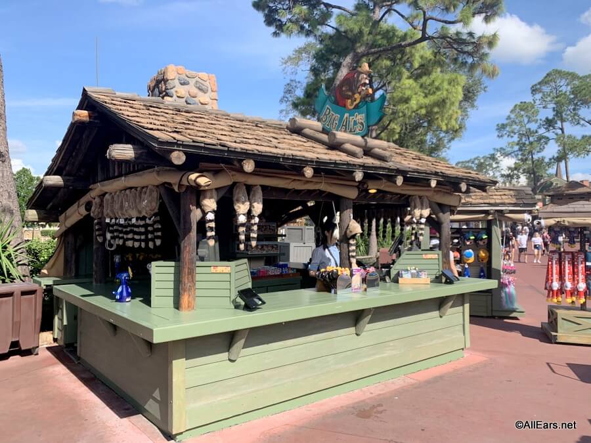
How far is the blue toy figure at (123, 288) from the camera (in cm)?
516.0
